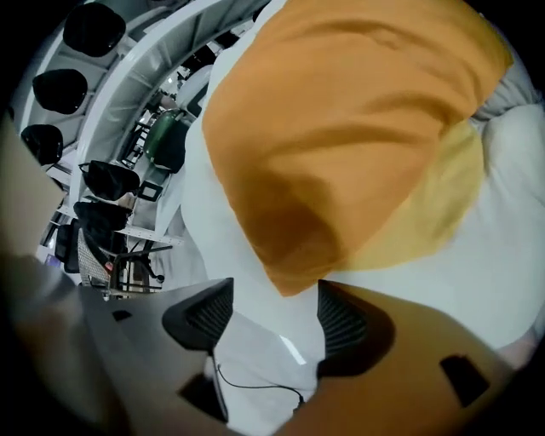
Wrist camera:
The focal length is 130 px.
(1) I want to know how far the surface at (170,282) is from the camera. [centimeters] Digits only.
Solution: 70.9
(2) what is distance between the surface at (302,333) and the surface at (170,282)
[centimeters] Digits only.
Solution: 101.3
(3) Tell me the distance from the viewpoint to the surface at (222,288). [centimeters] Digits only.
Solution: 7.2
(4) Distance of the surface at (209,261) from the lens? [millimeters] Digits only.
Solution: 251
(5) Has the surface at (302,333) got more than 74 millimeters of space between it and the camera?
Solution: Yep.
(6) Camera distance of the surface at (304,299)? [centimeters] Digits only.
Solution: 15.1
